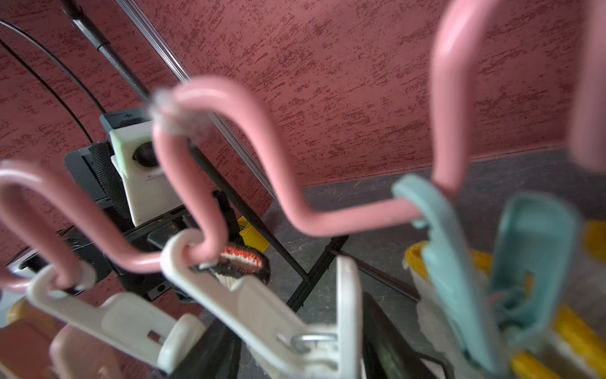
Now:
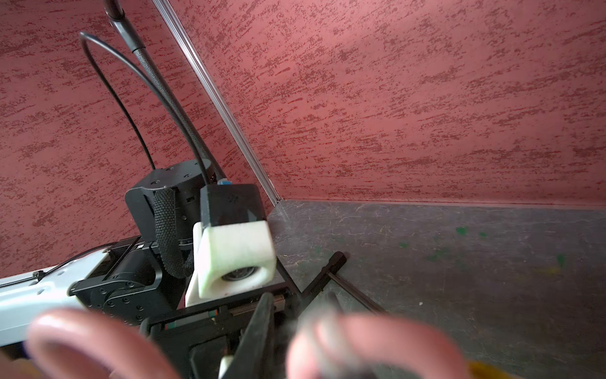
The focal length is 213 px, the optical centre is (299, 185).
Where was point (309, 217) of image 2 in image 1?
[308, 202]
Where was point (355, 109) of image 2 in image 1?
[338, 84]
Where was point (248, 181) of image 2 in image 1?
[244, 177]
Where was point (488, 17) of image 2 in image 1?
out of view
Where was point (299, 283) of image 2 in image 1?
[304, 265]
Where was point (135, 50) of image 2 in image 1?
[100, 47]
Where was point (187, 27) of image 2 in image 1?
[160, 29]
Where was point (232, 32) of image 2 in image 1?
[205, 26]
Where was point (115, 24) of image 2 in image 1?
[75, 22]
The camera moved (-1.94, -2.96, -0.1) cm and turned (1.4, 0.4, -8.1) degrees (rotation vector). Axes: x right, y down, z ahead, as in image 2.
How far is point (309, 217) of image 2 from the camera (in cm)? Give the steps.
In image 1: (308, 202)
Lens distortion: small
Corrected for the turn = (308, 202) rotated by (-1.4, -0.4, 8.1) degrees = (304, 208)
Disparity in y = 208 − 217 = -9 px, too small to triangulate
Depth by eye ≈ 83.0 cm
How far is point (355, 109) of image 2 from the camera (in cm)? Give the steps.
In image 1: (338, 84)
Lens distortion: small, but non-square pixels can throw off triangulation
Depth by eye ≈ 59.1 cm
